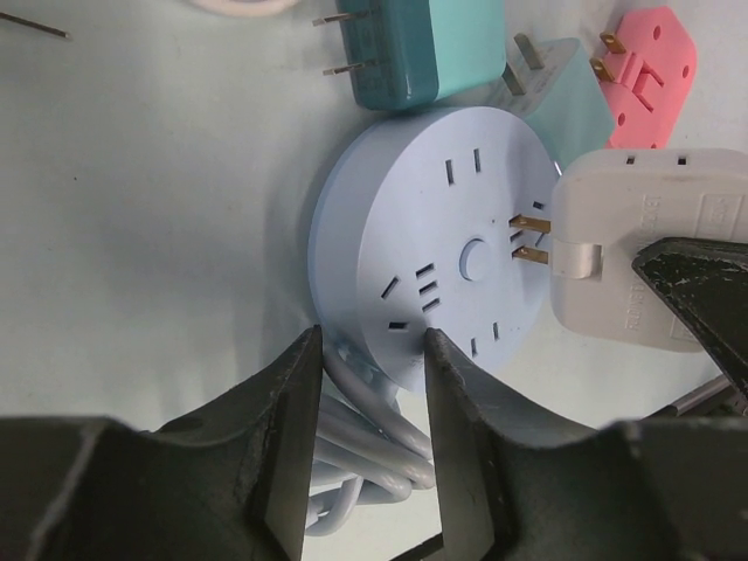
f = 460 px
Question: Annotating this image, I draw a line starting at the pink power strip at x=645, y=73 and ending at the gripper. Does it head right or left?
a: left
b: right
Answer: a: left

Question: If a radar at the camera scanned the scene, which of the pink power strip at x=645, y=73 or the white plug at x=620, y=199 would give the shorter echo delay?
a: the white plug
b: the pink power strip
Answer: a: the white plug

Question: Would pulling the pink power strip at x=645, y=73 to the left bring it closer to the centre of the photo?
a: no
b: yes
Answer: b: yes

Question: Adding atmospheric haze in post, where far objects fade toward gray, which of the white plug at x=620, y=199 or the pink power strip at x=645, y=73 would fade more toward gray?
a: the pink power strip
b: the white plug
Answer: a: the pink power strip

